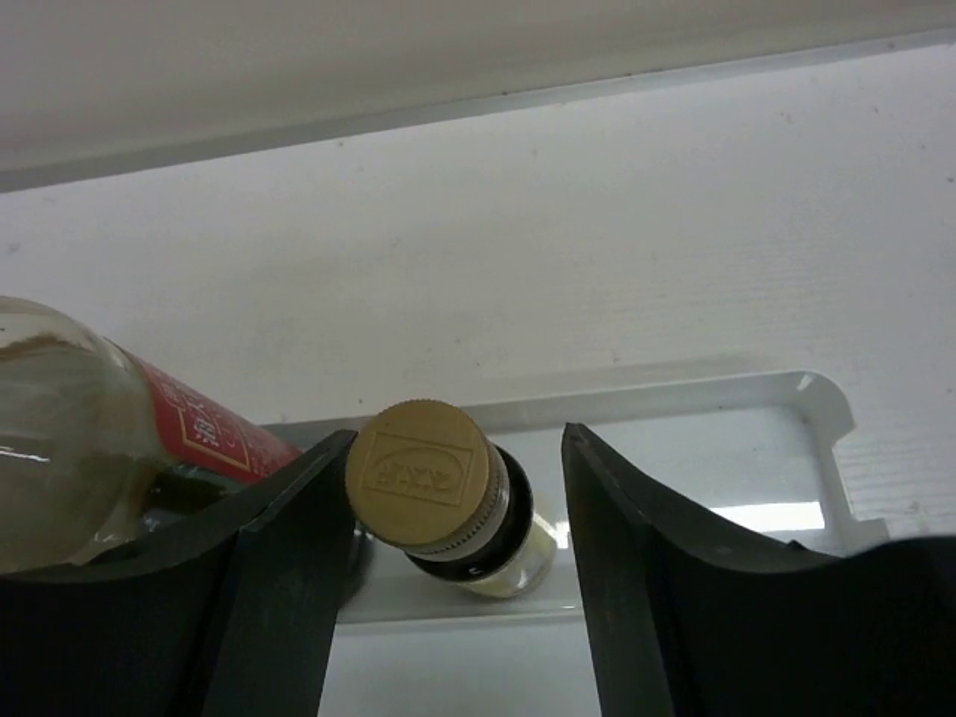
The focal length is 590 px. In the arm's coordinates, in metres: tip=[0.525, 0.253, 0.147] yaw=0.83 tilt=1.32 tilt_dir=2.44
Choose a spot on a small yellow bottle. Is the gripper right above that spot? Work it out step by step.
Small yellow bottle: at (433, 475)
Going straight down, the gripper lands at: (515, 523)
Error right in the image ≈ 0.005 m, after correcting for the viewing angle (in raw pixels, the point is left of the landing spot)
Error up in the image ≈ -0.022 m, after correcting for the viewing angle (in raw pixels, the point is above the landing spot)
Image right, in the arm's axes = (cos(yaw), sin(yaw)) = (cos(0.83), sin(0.83)) = (0.675, 0.738)
Image up, in the arm's axes = (-sin(yaw), cos(yaw)) = (-0.738, 0.675)
Move = error right × image right + error up × image up = 0.005 × (0.675, 0.738) + (-0.022) × (-0.738, 0.675) = (0.020, -0.011) m
New position = tip + move = (0.525, 0.253) + (0.020, -0.011) = (0.545, 0.242) m
Length of the move = √(0.020² + (-0.011)²) = 0.023 m
Lined up (within 0.02 m)? 0.023 ≥ 0.02, so no
